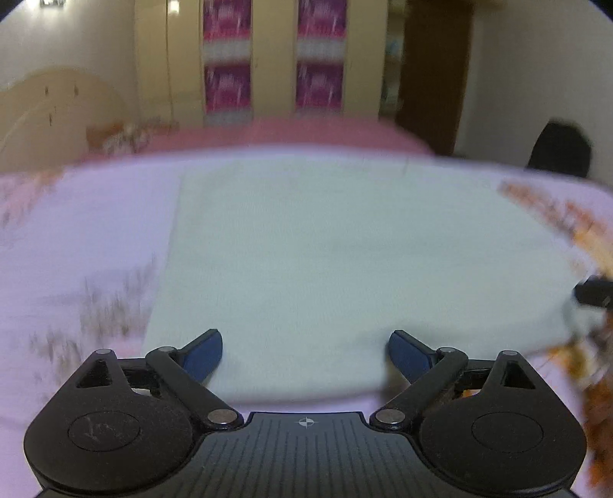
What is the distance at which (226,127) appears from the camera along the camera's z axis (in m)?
1.649

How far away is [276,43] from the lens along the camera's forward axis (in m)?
1.777

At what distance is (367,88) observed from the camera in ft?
6.863

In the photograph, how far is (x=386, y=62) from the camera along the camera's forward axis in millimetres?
2289

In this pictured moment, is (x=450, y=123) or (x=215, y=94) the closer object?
(x=215, y=94)

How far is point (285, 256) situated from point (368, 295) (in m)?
0.057

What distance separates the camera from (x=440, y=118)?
275.3cm

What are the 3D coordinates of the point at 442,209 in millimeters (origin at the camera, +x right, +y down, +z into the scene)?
(123, -49, 234)

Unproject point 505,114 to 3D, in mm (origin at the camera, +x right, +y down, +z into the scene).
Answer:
(2058, -1540, 2108)

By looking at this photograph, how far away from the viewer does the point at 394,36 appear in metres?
2.081

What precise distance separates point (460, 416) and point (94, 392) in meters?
0.095

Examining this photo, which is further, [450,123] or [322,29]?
[450,123]

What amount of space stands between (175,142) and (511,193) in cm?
170.7

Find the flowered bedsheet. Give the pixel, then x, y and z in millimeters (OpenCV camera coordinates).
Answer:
(77, 245), at (-218, -18, 210)

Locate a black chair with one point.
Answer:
[559, 149]

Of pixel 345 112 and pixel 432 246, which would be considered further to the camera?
pixel 345 112

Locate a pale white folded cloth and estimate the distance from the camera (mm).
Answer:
(337, 261), 177 mm

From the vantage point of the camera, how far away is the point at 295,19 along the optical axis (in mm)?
1642

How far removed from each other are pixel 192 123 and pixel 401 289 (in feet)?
8.372

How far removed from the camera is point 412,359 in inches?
4.10
